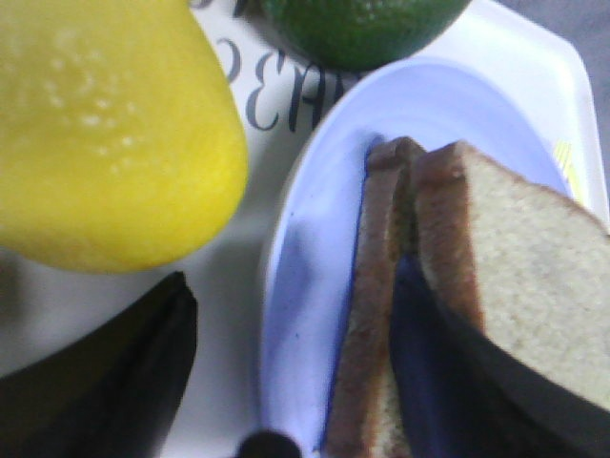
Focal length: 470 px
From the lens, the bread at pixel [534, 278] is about 0.16 m away.
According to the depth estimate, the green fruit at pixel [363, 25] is 0.15 m from the camera.
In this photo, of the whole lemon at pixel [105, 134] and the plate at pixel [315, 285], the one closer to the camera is the whole lemon.
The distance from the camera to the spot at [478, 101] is 0.21 m.
